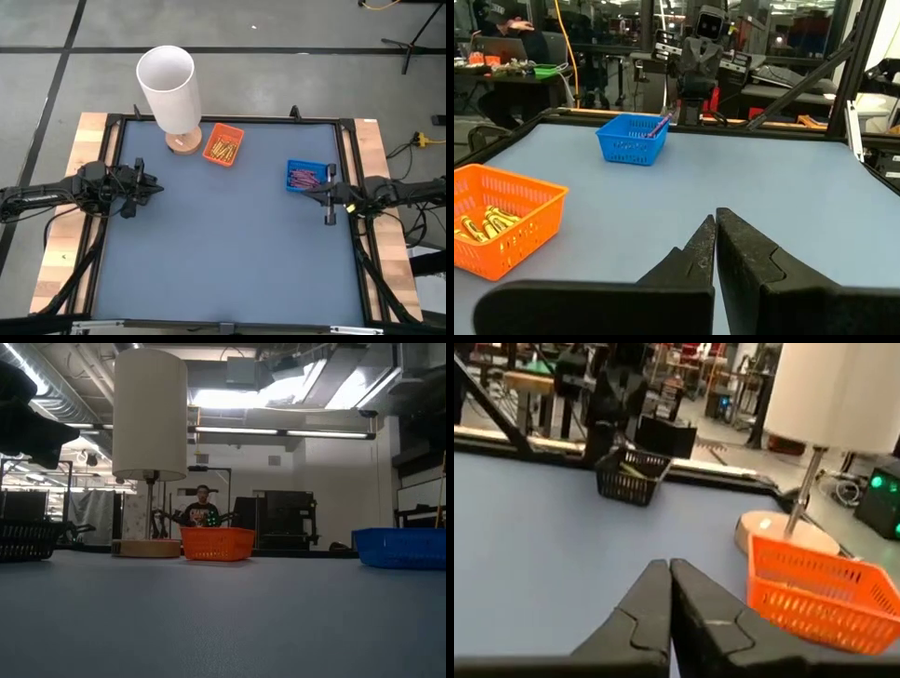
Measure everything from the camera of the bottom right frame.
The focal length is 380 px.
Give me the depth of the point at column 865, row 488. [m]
about 3.835 meters

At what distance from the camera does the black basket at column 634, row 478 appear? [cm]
about 61.6 centimeters

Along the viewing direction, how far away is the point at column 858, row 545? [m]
about 3.179 meters

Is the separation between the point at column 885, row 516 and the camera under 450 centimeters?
yes

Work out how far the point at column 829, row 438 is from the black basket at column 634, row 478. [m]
about 0.286 meters

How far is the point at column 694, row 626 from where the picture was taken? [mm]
about 77 millimeters

